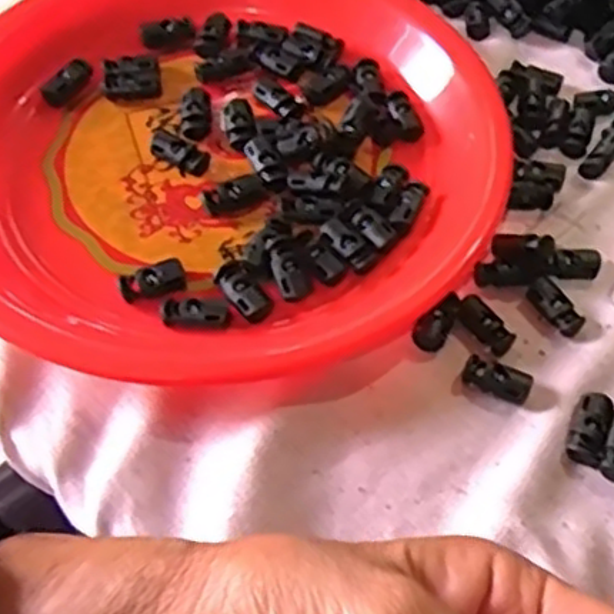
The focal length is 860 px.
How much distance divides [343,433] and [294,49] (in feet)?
0.69

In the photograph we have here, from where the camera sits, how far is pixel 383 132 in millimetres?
409

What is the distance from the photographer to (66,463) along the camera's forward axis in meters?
0.33

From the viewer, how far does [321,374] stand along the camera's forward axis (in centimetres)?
34.2

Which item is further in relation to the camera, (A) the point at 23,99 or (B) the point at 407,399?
(A) the point at 23,99

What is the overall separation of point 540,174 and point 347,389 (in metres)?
0.14

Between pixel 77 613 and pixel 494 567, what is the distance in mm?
113

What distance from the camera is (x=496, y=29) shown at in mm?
458

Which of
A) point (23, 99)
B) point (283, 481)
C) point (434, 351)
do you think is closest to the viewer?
point (283, 481)

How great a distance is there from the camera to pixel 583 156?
405 mm

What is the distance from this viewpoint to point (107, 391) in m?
0.34

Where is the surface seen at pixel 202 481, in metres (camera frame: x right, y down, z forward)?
(-0.038, 0.064, 0.317)

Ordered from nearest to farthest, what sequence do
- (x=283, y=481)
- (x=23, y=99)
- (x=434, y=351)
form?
1. (x=283, y=481)
2. (x=434, y=351)
3. (x=23, y=99)

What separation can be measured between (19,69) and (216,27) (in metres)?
0.10

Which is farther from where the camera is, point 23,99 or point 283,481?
point 23,99

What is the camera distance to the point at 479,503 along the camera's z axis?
12.29 inches

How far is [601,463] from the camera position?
318mm

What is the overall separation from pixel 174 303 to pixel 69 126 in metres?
0.12

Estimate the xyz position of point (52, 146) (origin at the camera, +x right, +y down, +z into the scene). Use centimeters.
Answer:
(-11.9, -7.6, 41.6)

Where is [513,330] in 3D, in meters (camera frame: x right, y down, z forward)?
(0.088, 0.010, 0.356)

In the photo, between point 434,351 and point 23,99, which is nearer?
point 434,351

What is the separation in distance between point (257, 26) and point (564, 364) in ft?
0.78

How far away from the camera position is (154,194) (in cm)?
39.5
